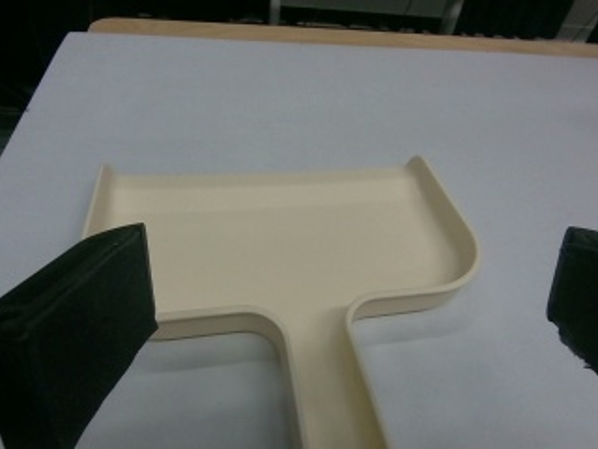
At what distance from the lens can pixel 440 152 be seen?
274 millimetres

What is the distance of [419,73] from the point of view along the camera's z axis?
363mm

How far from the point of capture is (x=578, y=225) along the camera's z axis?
23.7 centimetres

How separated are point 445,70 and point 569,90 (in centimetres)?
11.9

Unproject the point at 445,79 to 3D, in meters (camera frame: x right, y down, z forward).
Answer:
(0.133, -0.131, 0.361)

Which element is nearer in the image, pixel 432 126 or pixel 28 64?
pixel 432 126

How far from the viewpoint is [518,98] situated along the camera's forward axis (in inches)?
13.72

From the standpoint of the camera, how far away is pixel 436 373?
160mm

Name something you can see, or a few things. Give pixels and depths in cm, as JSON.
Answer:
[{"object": "dustpan", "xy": [290, 244], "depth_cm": 20.1}]

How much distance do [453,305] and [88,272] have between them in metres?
0.159

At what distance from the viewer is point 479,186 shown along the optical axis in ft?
0.822

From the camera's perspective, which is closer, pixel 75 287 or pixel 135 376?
pixel 75 287

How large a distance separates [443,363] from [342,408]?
0.047 meters

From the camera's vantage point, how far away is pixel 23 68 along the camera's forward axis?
1.226m

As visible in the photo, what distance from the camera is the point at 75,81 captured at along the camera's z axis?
297 mm

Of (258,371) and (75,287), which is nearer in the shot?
(75,287)

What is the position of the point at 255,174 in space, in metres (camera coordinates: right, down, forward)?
(-0.025, -0.028, 0.234)

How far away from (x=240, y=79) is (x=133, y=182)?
0.145m
